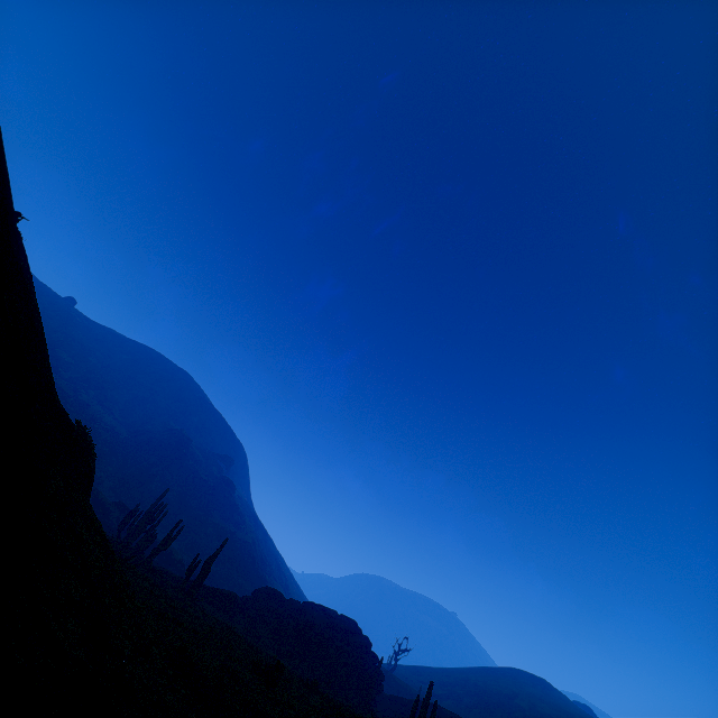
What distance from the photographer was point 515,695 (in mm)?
65125

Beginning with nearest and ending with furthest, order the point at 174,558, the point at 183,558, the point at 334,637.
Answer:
the point at 334,637, the point at 174,558, the point at 183,558

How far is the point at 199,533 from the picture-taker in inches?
2399

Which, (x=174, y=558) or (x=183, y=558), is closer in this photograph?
(x=174, y=558)

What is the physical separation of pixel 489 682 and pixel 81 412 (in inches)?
3664

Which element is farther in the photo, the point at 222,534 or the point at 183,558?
the point at 222,534

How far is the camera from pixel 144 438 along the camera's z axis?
246 ft

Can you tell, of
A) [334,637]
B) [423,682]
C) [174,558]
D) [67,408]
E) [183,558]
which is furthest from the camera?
[423,682]

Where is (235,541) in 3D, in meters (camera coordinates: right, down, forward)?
(-22.47, 33.04, 65.06)

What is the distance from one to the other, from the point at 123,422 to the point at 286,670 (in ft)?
255

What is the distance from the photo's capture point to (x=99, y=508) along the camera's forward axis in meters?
41.9

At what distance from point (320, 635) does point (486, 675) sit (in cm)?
6870

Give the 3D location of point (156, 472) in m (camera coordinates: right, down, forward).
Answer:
(-37.40, 21.03, 66.31)

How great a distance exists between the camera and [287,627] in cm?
2950

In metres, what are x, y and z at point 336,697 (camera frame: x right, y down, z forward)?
(-1.38, 20.26, 21.50)

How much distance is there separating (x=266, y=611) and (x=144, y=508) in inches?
1437

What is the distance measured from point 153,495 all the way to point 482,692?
68.5 meters

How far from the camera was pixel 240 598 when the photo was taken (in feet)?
115

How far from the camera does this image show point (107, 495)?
5344 cm

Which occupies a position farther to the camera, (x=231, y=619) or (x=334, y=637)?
(x=334, y=637)

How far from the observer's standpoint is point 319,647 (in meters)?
29.2

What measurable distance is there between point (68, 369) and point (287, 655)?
253ft

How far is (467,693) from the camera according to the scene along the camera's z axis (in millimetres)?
64812
